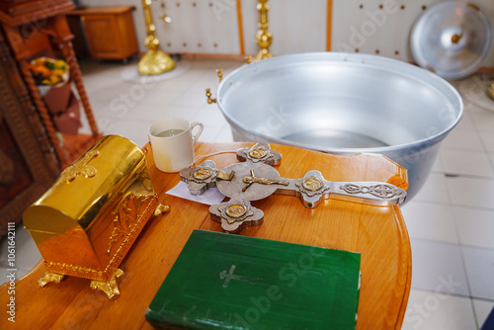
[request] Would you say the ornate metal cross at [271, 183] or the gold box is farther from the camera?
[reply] ornate metal cross
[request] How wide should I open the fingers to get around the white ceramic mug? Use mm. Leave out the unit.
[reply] 81
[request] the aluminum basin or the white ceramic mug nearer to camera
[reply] white ceramic mug
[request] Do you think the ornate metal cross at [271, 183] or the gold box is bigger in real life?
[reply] ornate metal cross
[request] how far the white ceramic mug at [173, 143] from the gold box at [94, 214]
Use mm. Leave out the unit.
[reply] 210
